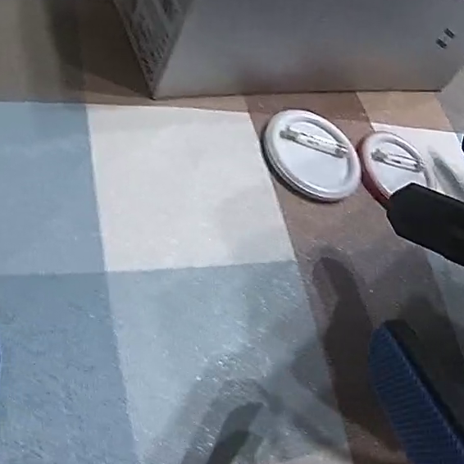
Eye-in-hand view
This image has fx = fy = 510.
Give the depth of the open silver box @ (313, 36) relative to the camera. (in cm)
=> Roughly 18.1 cm from the viewpoint.
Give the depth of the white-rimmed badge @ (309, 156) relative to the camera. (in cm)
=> Roughly 18.9 cm from the viewpoint.
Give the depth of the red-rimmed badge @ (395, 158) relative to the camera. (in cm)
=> Roughly 20.5 cm from the viewpoint.
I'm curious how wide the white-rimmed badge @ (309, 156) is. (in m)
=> Something like 0.044 m.
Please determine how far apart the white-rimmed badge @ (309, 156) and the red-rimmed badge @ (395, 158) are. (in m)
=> approx 0.047 m
